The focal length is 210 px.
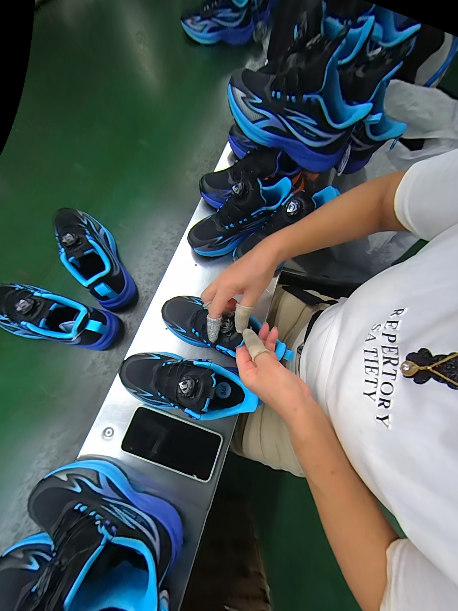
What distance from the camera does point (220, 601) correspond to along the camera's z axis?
1.663 ft

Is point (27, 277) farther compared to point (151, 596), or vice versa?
point (27, 277)

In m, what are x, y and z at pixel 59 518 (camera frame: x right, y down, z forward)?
(-0.227, 0.285, 0.287)

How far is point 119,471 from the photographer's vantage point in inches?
13.88

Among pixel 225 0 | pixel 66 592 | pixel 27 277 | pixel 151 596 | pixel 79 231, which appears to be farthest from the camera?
pixel 27 277

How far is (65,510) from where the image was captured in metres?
0.290

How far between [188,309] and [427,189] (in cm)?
34.9

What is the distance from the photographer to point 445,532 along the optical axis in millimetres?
141

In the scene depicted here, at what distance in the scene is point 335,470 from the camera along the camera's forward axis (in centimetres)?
22.8

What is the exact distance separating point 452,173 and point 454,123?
3.290 feet

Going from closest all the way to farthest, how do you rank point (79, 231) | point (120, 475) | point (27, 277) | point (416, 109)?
point (120, 475) → point (79, 231) → point (416, 109) → point (27, 277)

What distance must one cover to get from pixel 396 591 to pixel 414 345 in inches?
8.10

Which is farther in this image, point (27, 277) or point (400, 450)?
point (27, 277)

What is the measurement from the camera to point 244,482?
1020mm

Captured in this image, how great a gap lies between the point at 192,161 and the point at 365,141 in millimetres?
426

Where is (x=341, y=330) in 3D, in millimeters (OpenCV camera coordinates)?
(140, 31, 266)

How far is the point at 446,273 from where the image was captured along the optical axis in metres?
0.182

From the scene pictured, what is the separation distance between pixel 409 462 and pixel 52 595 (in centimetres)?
35.9

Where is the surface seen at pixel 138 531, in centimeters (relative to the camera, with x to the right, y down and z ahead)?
(-11.8, 29.3, 27.9)

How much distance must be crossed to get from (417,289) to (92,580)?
1.574 ft

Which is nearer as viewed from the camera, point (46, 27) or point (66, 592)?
point (66, 592)

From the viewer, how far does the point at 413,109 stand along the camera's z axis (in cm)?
72.7

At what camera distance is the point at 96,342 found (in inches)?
15.56
